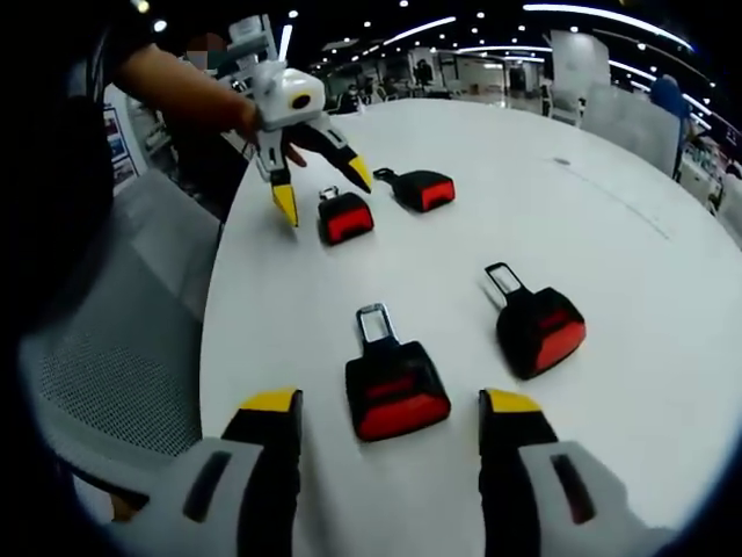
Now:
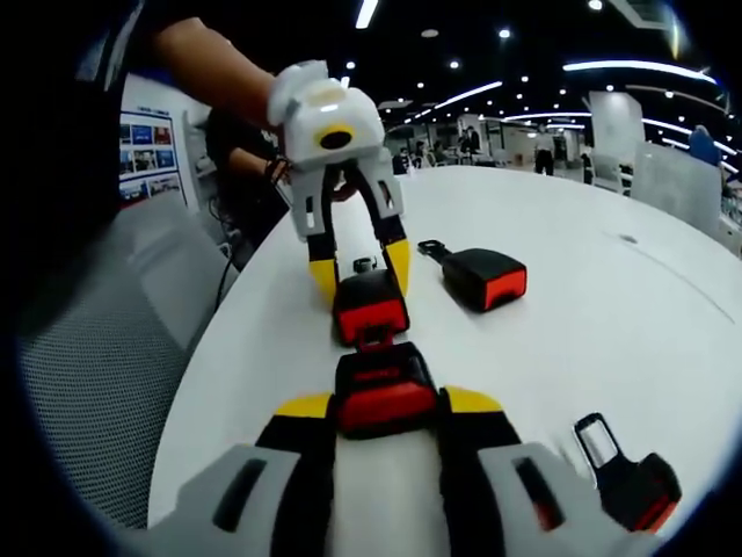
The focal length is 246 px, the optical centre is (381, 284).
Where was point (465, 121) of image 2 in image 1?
[416, 54]
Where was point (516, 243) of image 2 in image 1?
[454, 164]
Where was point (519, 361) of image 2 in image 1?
[449, 239]
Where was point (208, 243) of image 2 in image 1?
[193, 203]
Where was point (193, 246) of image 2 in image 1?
[183, 208]
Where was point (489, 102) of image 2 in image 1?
[442, 36]
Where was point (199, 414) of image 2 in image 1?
[231, 322]
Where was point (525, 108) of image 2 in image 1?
[481, 41]
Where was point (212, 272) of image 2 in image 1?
[203, 226]
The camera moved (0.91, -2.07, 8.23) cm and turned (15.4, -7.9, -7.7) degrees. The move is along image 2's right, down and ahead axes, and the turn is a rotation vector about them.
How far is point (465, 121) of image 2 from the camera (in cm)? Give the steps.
Same point in image 1: (416, 54)
Lens distortion: too large to triangulate
Depth by eye ≈ 504.7 cm
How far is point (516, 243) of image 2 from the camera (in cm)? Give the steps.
Same point in image 1: (454, 164)
Lens distortion: too large to triangulate
Depth by eye ≈ 28.1 cm
